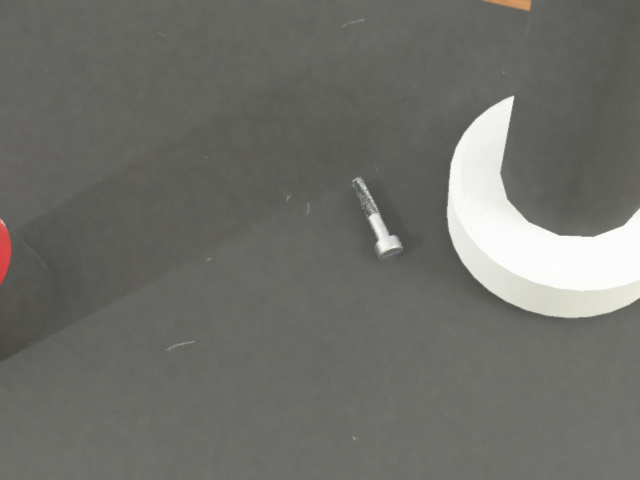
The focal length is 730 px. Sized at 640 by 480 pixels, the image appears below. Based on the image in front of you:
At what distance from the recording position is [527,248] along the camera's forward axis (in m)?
0.276

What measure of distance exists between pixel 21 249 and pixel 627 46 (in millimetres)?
244

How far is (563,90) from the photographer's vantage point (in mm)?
213

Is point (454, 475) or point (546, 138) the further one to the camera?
point (454, 475)

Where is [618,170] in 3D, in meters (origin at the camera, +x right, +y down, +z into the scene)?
(0.096, -0.022, 0.235)

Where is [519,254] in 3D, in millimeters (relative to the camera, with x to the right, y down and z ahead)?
(75, 5, 275)

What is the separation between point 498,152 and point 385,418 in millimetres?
116

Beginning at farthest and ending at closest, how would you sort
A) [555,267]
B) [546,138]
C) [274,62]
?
[274,62]
[555,267]
[546,138]

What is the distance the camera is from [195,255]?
33.2 centimetres

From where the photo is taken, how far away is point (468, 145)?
0.986 ft

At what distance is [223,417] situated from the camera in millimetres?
295

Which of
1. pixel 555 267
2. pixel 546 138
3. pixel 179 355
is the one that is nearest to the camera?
pixel 546 138

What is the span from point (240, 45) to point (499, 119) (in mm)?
153

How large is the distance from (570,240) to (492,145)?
0.051m

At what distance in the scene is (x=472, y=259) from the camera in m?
0.297

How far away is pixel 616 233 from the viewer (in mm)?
275

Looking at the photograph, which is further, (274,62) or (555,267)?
(274,62)

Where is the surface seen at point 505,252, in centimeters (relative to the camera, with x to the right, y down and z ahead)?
(7.0, 0.5, 27.6)

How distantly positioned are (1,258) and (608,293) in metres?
0.234

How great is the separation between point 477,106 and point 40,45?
9.50 inches

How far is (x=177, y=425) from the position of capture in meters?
0.296

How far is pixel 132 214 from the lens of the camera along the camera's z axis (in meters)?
0.346
